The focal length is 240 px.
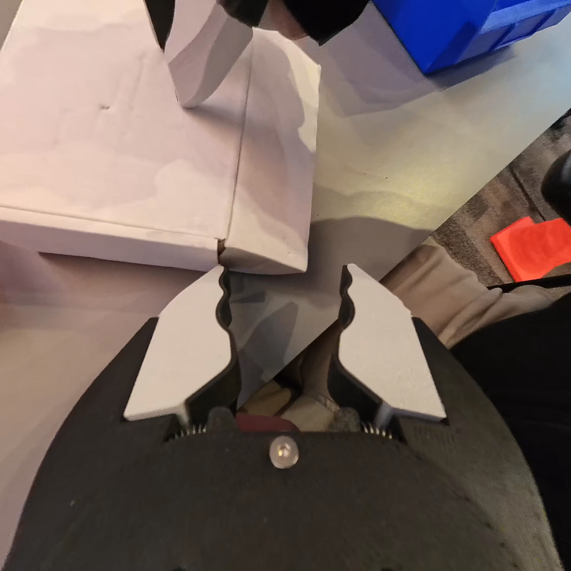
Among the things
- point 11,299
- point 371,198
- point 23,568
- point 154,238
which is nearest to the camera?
point 23,568

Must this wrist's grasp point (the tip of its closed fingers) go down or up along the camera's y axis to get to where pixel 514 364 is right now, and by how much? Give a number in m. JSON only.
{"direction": "down", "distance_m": 0.057}

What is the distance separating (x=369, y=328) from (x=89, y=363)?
0.490ft

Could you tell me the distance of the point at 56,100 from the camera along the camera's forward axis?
10.7 cm

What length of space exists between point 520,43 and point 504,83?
3.46 inches

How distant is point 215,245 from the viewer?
0.369ft

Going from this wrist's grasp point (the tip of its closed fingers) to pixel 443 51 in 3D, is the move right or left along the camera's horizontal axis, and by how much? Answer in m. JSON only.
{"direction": "right", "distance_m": 0.147}

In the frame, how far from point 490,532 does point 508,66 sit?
1.499ft

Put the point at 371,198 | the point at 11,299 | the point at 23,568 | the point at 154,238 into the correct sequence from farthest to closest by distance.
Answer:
the point at 371,198 > the point at 11,299 > the point at 154,238 > the point at 23,568

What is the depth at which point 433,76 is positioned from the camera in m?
0.251

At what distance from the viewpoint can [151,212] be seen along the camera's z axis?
0.107 m

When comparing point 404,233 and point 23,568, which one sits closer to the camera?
point 23,568

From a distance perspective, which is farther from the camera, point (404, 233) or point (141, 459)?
point (404, 233)

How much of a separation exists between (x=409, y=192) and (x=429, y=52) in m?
0.148

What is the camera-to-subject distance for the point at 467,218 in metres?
1.186

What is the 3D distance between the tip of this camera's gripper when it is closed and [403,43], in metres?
0.289

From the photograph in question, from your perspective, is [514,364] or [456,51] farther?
[456,51]

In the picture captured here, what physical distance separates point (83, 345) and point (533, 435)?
9.00 inches

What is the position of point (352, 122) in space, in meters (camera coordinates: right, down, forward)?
(0.059, -0.145, 0.213)

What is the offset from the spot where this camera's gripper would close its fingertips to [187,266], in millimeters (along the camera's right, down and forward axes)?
(-57, 0, -4)

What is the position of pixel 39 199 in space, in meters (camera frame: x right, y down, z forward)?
(-0.100, -0.035, 0.097)

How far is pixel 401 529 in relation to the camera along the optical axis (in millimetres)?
40

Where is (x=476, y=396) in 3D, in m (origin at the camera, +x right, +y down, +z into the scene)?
(0.050, 0.029, 0.063)

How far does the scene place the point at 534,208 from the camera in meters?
1.329

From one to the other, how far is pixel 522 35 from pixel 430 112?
13.9 centimetres

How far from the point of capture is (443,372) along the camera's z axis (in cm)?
6.9

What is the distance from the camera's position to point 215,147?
0.123 meters
